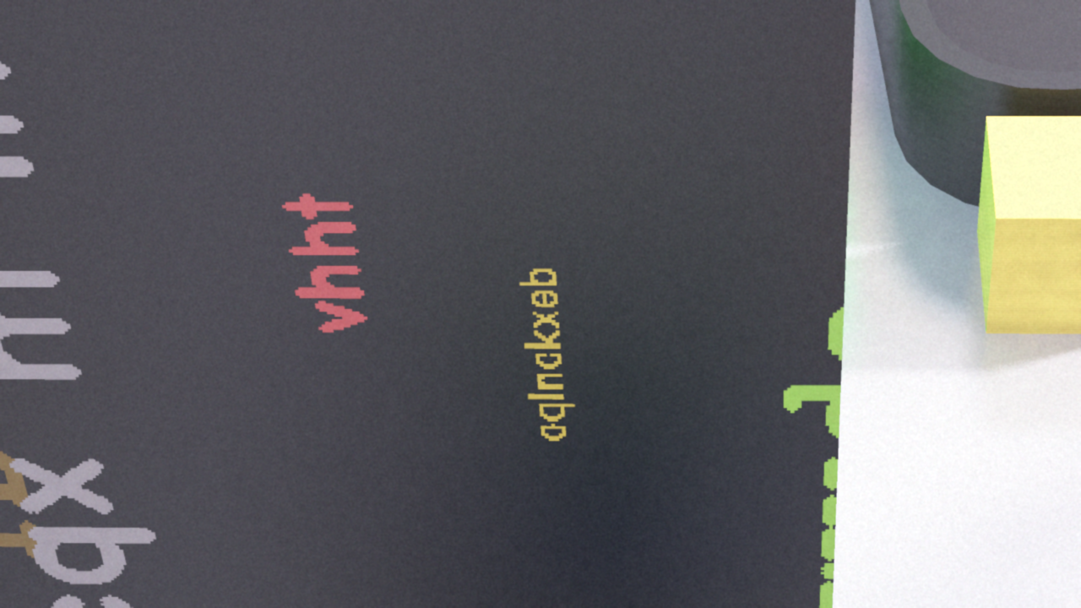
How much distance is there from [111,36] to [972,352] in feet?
0.98

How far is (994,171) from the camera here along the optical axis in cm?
47.5

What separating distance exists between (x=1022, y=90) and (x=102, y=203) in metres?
0.30

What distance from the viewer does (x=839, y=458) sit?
465 millimetres

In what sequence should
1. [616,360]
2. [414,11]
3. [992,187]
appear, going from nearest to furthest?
[414,11]
[616,360]
[992,187]

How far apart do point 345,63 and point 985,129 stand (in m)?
0.31

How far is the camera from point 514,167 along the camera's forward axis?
0.21m

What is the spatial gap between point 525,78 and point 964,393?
28.1cm

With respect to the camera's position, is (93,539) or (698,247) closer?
(698,247)

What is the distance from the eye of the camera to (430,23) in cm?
20.3

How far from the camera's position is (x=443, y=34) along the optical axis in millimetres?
203

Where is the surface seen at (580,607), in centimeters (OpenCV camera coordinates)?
(0.4, 2.8, 24.8)

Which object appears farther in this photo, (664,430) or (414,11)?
(664,430)

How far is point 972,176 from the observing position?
0.51 metres

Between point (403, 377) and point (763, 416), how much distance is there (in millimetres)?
31

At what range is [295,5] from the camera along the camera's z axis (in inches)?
7.96

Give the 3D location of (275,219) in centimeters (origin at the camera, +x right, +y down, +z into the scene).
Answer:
(-2.1, -0.7, 21.7)

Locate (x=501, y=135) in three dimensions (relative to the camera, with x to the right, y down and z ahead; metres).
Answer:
(-0.003, -0.013, 0.210)

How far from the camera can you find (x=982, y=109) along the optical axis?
0.49 m

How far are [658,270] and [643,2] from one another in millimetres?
27

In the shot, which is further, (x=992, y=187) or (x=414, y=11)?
(x=992, y=187)

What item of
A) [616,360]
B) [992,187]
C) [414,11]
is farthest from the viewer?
[992,187]

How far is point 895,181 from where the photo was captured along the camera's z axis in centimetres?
51.7
